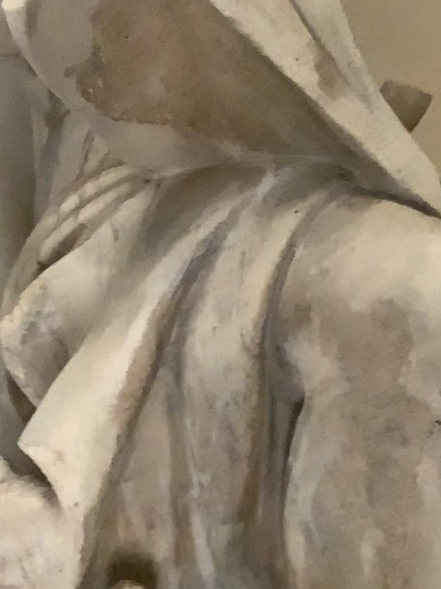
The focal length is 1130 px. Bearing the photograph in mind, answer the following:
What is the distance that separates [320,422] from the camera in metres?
1.32

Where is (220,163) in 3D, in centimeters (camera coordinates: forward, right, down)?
(162, 0, -19)

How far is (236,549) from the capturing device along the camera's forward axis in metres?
1.44

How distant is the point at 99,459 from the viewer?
1.35 meters

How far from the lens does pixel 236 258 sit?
1407mm

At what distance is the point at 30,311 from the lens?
66.6 inches

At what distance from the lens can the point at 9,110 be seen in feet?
9.39

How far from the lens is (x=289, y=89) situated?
1428mm

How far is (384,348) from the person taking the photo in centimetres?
127

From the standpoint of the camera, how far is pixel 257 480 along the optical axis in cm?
144
